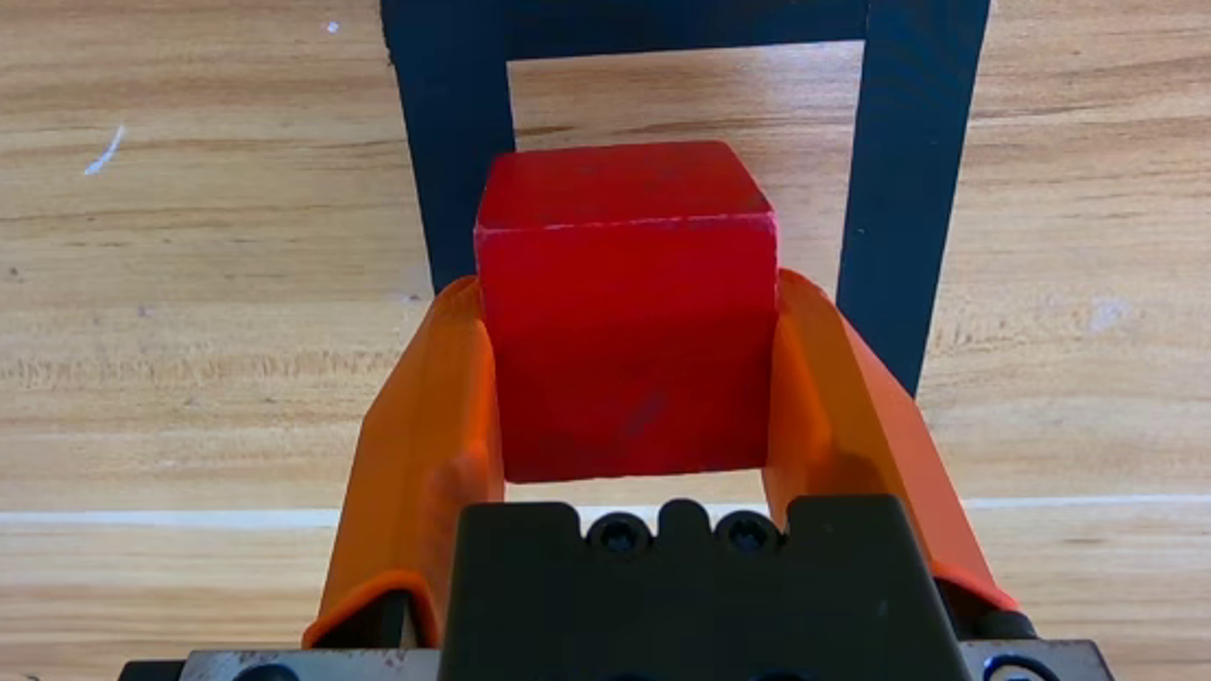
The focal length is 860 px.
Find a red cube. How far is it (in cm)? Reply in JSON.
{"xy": [625, 258], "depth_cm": 11.5}
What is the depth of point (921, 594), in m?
0.07
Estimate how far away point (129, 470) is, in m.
0.20
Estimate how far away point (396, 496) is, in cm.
9.4
